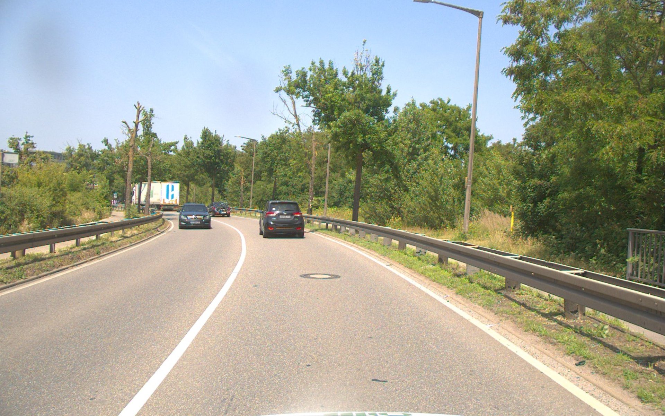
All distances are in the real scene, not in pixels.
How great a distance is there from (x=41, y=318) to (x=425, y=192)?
2688cm

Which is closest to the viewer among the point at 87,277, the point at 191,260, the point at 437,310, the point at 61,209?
the point at 437,310

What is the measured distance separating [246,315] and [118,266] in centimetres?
668

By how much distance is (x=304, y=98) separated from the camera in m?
26.2

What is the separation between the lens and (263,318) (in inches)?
292

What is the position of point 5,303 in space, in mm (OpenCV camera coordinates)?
(-5004, 1417, 8425)

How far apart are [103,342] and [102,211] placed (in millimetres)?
34894

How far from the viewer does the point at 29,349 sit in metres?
5.83

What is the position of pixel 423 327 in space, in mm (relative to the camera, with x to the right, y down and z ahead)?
(1056, 1444, 6934)

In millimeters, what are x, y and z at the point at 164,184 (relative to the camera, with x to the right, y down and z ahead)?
(-23567, -2560, 76080)

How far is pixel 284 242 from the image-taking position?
21.3 m

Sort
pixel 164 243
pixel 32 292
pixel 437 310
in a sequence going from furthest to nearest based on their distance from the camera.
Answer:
pixel 164 243 > pixel 32 292 > pixel 437 310

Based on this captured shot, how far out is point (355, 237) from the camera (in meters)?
21.9

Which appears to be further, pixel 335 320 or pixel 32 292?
pixel 32 292

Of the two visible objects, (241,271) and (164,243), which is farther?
(164,243)

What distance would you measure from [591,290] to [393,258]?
886cm

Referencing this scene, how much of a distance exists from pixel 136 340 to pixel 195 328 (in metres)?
0.78

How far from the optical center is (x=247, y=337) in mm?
6503

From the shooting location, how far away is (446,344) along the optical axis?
6.29 meters

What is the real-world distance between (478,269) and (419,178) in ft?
75.2

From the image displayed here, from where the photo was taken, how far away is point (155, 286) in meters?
9.97

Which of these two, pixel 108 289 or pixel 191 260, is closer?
pixel 108 289

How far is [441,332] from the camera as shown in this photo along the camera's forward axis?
22.0ft
